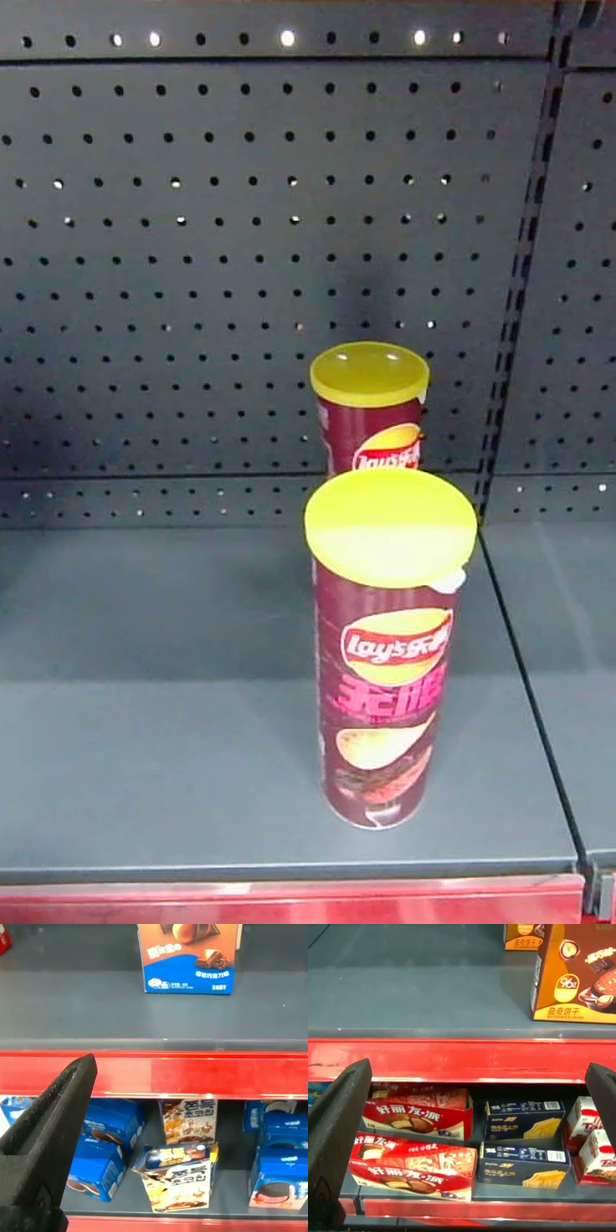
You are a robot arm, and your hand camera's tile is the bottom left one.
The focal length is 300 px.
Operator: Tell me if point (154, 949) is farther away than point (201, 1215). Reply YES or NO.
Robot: NO.
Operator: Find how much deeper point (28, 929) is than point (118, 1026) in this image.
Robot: Along the viewing axis, point (28, 929) lies beyond point (118, 1026) by 16.9 centimetres.
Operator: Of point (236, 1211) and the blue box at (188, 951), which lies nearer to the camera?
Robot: Checking point (236, 1211) against the blue box at (188, 951), the one with less depth is the blue box at (188, 951).
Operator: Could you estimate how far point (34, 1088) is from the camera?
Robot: Point (34, 1088) appears at a camera distance of 25.9 centimetres.
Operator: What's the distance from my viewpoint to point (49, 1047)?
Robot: The camera sees point (49, 1047) at a depth of 24.7 centimetres.
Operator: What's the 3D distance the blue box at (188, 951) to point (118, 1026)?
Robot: As the crow flies, the blue box at (188, 951) to point (118, 1026) is 8.8 centimetres.
